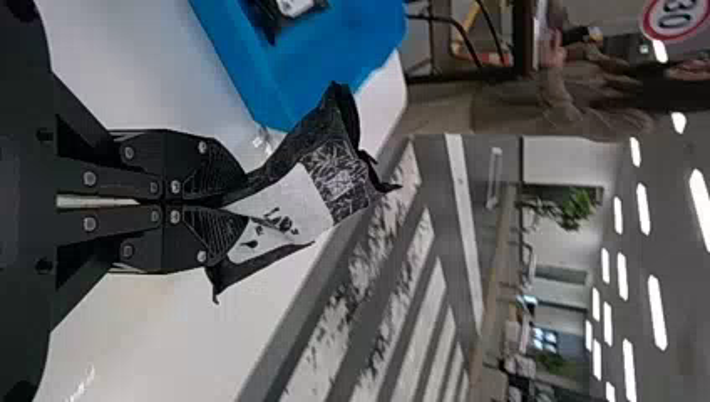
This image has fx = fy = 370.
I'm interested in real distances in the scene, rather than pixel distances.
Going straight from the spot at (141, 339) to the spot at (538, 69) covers 126 centimetres.
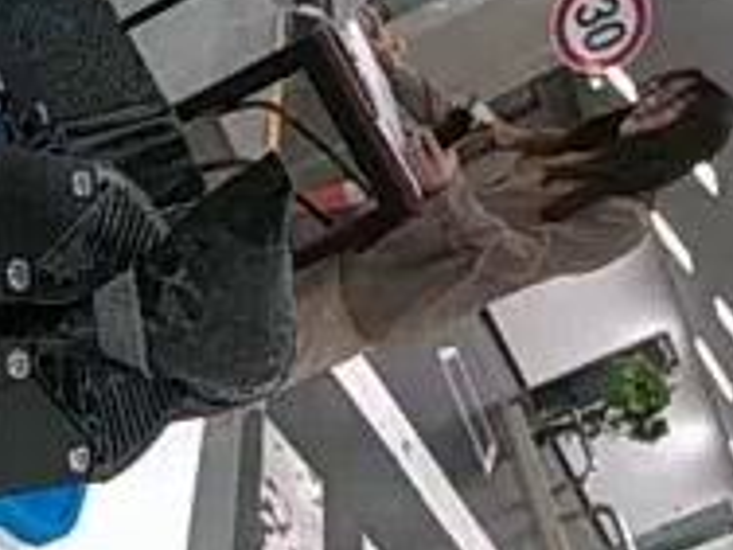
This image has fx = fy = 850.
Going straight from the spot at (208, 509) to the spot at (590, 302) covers 736 centimetres.
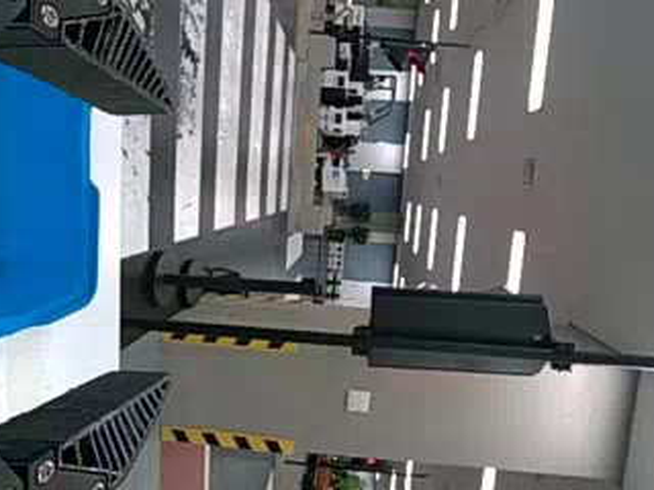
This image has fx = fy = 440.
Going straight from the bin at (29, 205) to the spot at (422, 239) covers 957 centimetres.
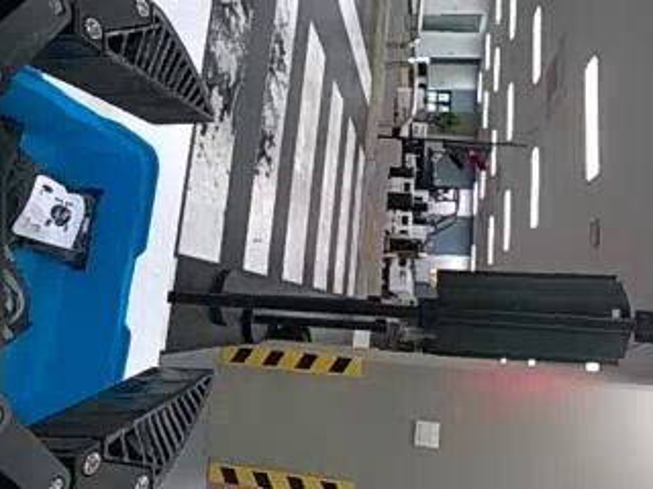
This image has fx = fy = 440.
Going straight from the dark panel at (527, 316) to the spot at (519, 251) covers 656 centimetres.
